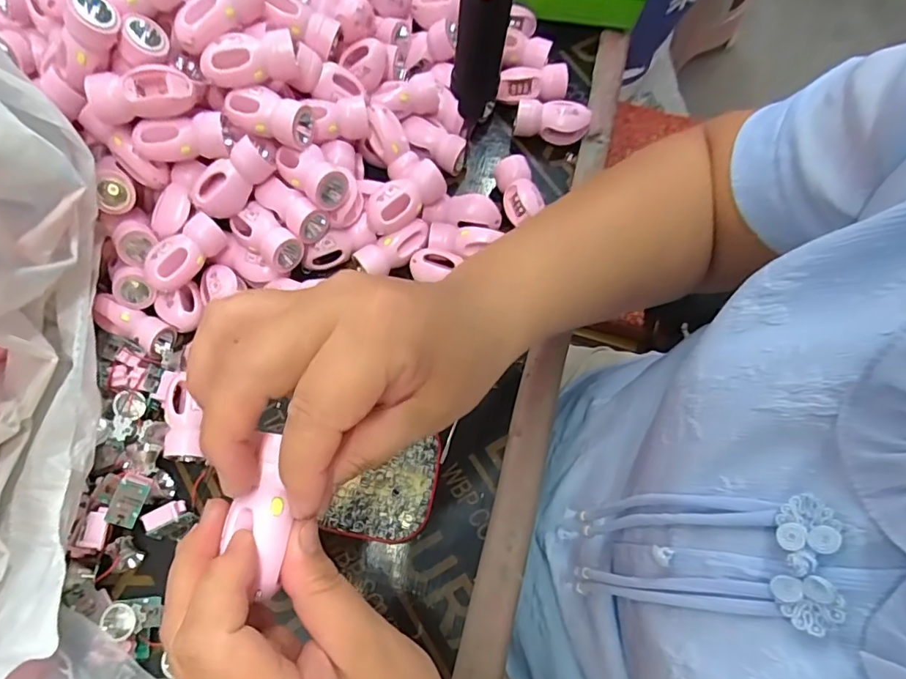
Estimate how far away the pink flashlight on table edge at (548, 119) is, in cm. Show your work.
Opposite edges: (516, 111), (588, 129)
Actual size ≈ 6.7 cm
Apparent size = √((588 - 516)² + (129 - 111)²) = 74 px
Focal length ≈ 520 px
Distance from the camera = focal length × actual size / apparent size = 520 × 6.7 / 74 = 47.1 cm
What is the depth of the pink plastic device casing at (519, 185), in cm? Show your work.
Opposite edges: (504, 157), (529, 217)
Actual size ≈ 5.7 cm
Apparent size = √((529 - 504)² + (217 - 157)²) = 65 px
Distance from the camera = focal length × actual size / apparent size = 520 × 5.7 / 65 = 45.6 cm
